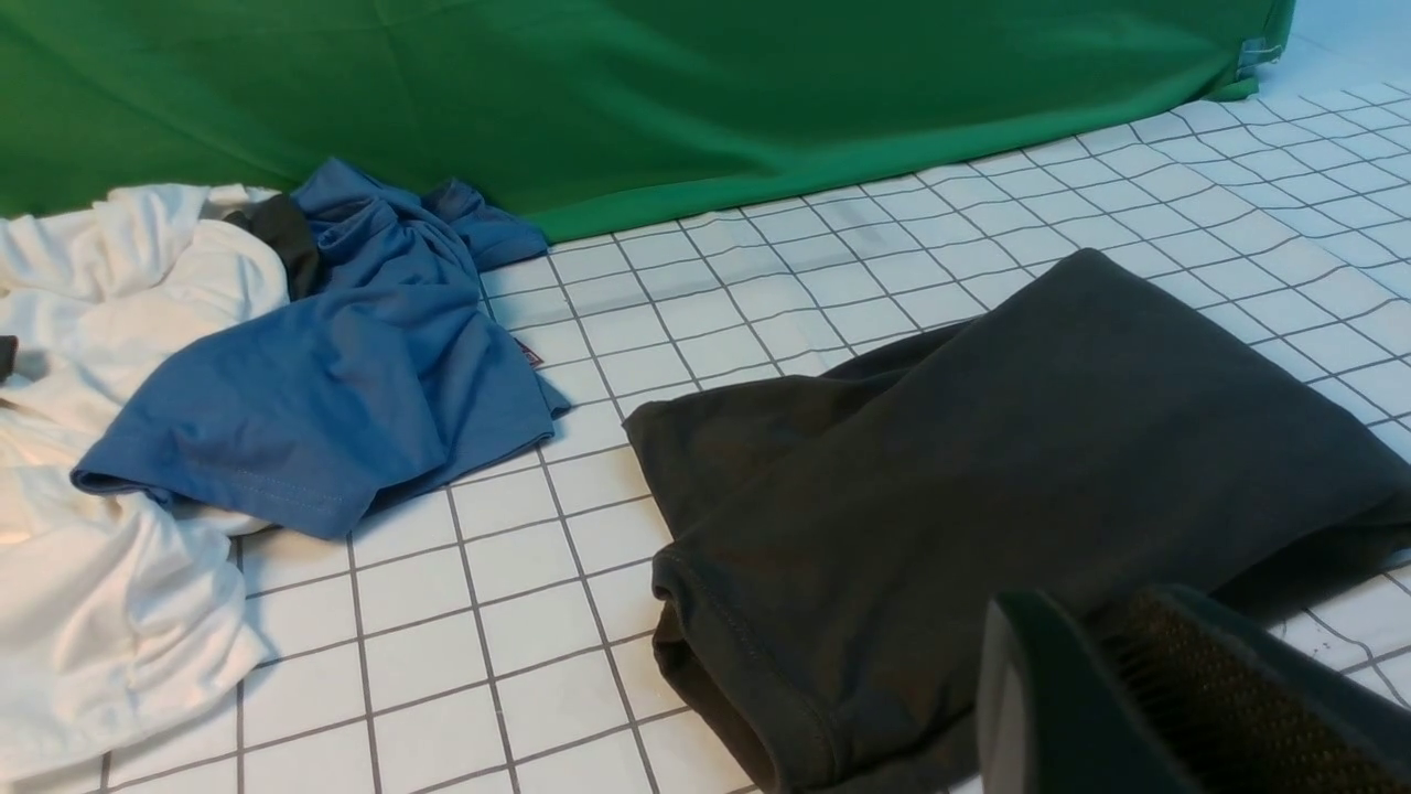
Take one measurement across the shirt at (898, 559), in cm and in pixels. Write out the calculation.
Physical size: about 32.3 cm
Edge pixels: (653, 646), (1338, 405)
Size in pixels = sqrt((1338 - 653)^2 + (646 - 405)^2) = 726 px
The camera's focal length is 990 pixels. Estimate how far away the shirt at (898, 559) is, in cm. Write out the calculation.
Distance = focal length * physical size / size in pixels = 990 * 32.3 / 726 = 44.0 cm
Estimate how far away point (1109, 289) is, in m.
0.537
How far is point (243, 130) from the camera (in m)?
0.602
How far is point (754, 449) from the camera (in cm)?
47.9
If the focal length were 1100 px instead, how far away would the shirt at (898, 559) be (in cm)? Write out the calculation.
Distance = focal length * physical size / size in pixels = 1100 * 32.3 / 726 = 48.9 cm
